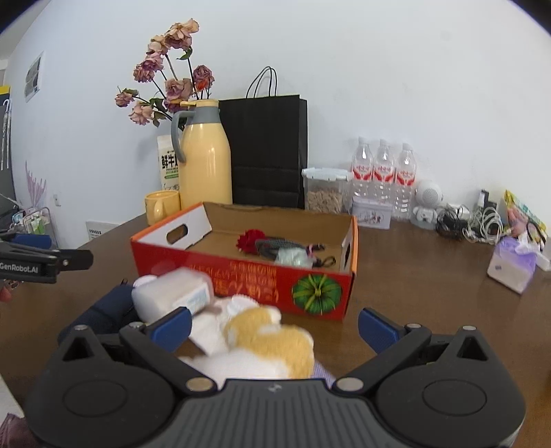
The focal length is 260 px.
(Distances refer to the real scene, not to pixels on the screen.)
Operator: The spot at pixel <380, 142> to the spot at pixel <486, 183>, how far?
Robot: 37.6cm
Operator: which of the spot at pixel <380, 142> and the spot at pixel <278, 354> does the camera see from farther away
Robot: The spot at pixel <380, 142>
Operator: Depth to the spot at pixel <348, 77>, please.
Robot: 59.3cm
Operator: Which is further into the scene, the spot at pixel <327, 162> or the spot at pixel <291, 110>?
Robot: The spot at pixel <327, 162>
Operator: Camera-to-spot at pixel <389, 219> range?
Robot: 60.6cm
Operator: distance from camera to the spot at pixel <486, 183>?
Robot: 57.4cm
